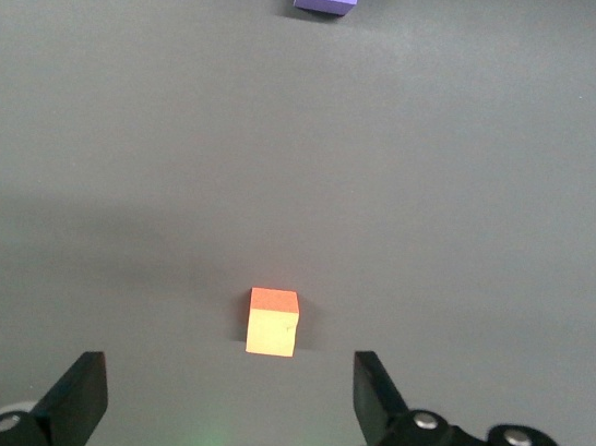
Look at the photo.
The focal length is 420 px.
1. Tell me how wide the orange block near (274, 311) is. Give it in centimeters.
About 5.8 cm
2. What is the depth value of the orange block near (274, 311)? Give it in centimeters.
About 52.1 cm
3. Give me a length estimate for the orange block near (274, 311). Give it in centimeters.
About 8.4 cm
